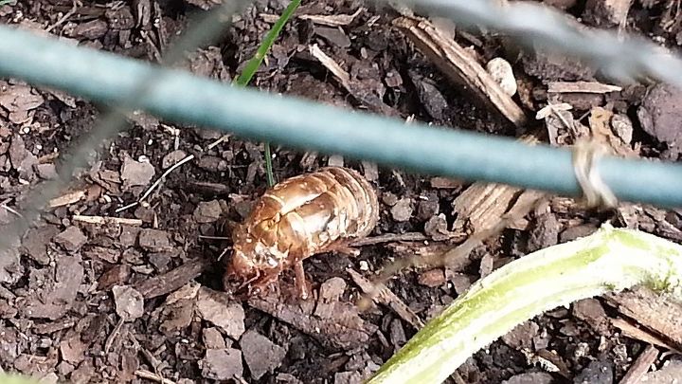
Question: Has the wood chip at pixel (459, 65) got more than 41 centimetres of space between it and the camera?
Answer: no

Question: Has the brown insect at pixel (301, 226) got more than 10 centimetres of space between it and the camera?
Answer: yes

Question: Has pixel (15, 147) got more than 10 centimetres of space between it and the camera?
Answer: yes

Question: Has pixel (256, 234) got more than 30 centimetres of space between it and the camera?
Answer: no

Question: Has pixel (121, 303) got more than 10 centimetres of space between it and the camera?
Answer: yes

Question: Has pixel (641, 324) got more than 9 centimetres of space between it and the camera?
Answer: yes

